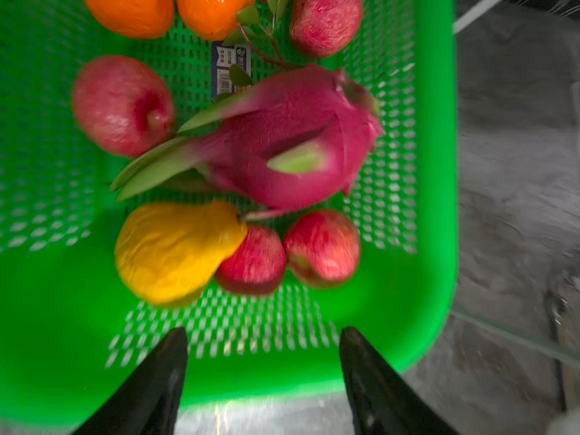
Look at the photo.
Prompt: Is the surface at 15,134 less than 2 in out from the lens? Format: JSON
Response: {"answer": false}

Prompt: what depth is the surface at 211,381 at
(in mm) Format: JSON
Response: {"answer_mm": 118}

